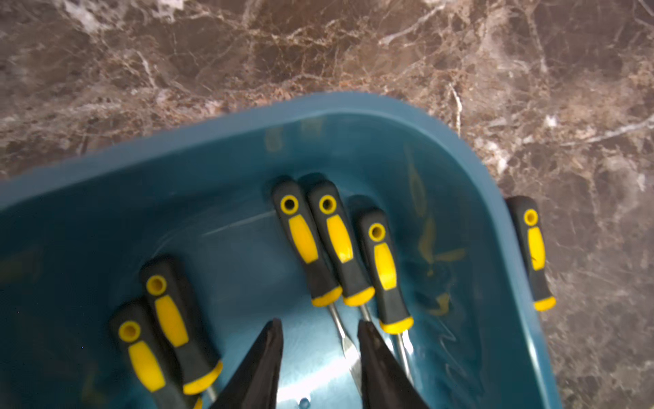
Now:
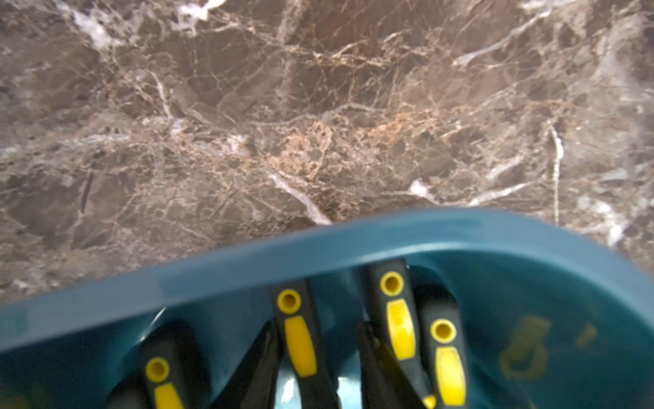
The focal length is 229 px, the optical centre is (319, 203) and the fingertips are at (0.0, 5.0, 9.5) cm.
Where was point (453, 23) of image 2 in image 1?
[376, 13]
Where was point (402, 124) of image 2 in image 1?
[344, 89]
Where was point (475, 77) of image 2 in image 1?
[396, 53]
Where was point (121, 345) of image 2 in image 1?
[123, 273]
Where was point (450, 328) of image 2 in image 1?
[381, 229]
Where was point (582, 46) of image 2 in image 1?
[468, 30]
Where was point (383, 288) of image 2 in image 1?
[321, 209]
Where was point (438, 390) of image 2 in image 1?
[377, 278]
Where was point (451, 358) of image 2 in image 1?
[384, 252]
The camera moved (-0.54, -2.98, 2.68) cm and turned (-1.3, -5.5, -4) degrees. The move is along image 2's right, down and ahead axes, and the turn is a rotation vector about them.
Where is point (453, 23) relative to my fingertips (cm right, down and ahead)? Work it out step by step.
In image 1: (376, 13)
Lens distortion: small
Corrected for the turn = (376, 13) rotated by (1.3, 5.5, 4) degrees = (416, 3)
Shift in x = 416 - 453 = -37 px
Pixels from centre = 416 - 319 = 97 px
Depth = (focal length * move right - pixels from centre * move ahead) / shift = (229 * (-0.54) - 97 * 2.68) / (-37) = (-123.66 - 259.96) / (-37) = -383.62 / (-37) = 10.4 cm
Right of the camera ~ 6.1 cm
Down from the camera ~ -7.7 cm
Offset = (right, down, depth) - fingertips = (6.1, -7.7, 10.4) - (0.0, 5.0, 9.5) = (6.1, -12.7, 0.9) cm
Between the fingers? no
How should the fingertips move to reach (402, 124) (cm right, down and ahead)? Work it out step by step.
In image 1: (344, 89)
Lens distortion: small, but non-square pixels can throw off triangulation
Depth by eye ~ 10.0 cm
Right of the camera ~ 3.6 cm
Down from the camera ~ -3.2 cm
Offset = (right, down, depth) - fingertips = (3.6, -3.2, 10.0) - (0.0, 5.0, 9.5) = (3.6, -8.2, 0.5) cm
Between the fingers? no
